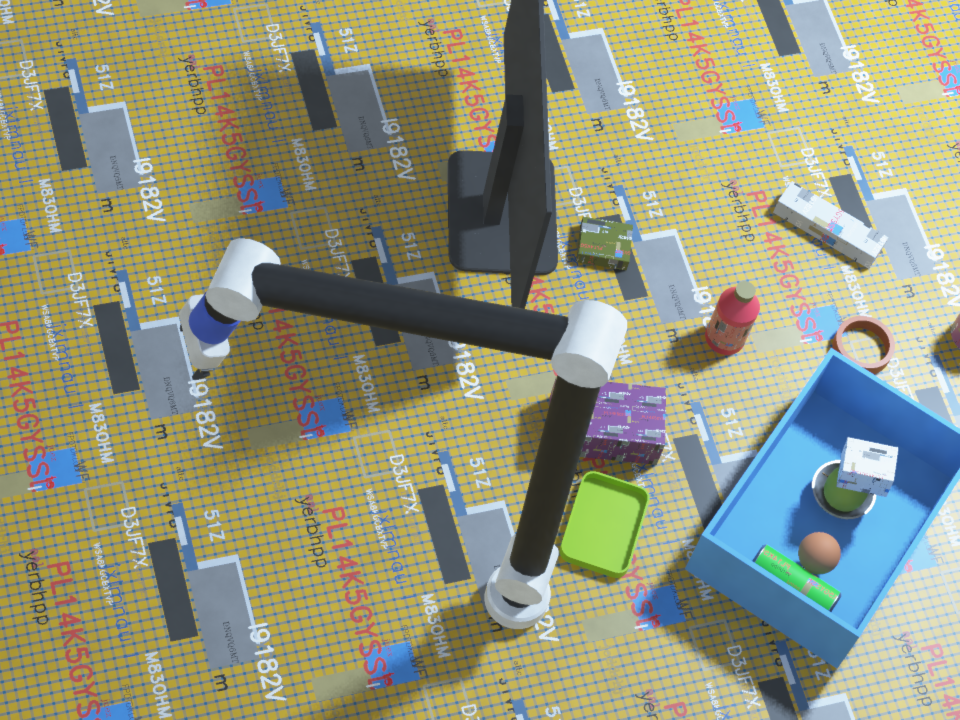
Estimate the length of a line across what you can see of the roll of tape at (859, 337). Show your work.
Physical size: about 9.2 cm
Opposite edges: (840, 325), (891, 357)
Size in the image = sqrt((891 - 840)^2 + (357 - 325)^2) = 60 px
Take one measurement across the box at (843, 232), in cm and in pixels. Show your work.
Physical size: about 17.6 cm
Opposite edges: (782, 196), (878, 253)
Size in the image = sqrt((878 - 782)^2 + (253 - 196)^2) = 112 px
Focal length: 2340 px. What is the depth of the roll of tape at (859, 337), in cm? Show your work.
Distance from the camera = focal length * physical size / size in the image = 2340 * 9.2 / 60 = 358.8 cm
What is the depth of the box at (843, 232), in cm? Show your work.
Distance from the camera = focal length * physical size / size in the image = 2340 * 17.6 / 112 = 367.7 cm
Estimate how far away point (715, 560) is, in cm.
332.5
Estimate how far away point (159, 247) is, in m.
3.55
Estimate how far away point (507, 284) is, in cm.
359.4
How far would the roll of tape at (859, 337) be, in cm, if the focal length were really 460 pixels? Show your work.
Distance from the camera = focal length * physical size / size in the image = 460 * 9.2 / 60 = 70.5 cm
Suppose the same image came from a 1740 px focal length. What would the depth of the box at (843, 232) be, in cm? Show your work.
Distance from the camera = focal length * physical size / size in the image = 1740 * 17.6 / 112 = 273.4 cm
